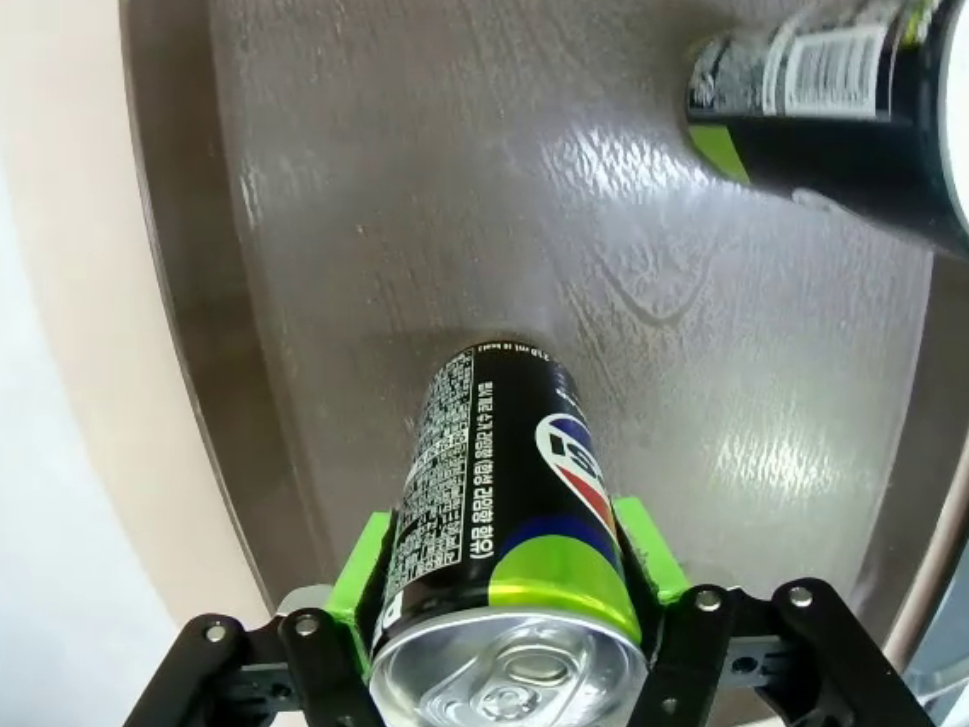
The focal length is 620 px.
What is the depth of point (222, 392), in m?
0.187
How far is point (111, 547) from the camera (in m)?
0.240
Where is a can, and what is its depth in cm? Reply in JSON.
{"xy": [508, 627], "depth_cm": 8.9}
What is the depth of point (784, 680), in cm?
9.0
